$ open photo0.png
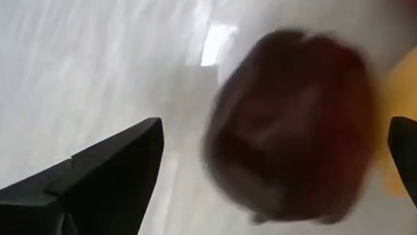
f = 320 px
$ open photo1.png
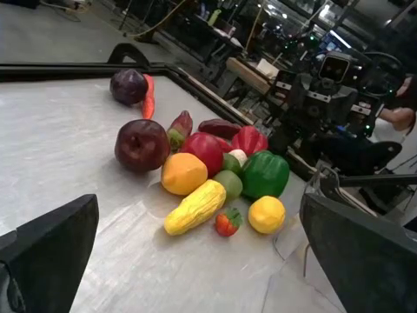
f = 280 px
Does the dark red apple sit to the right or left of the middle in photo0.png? Right
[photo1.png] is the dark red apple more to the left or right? Left
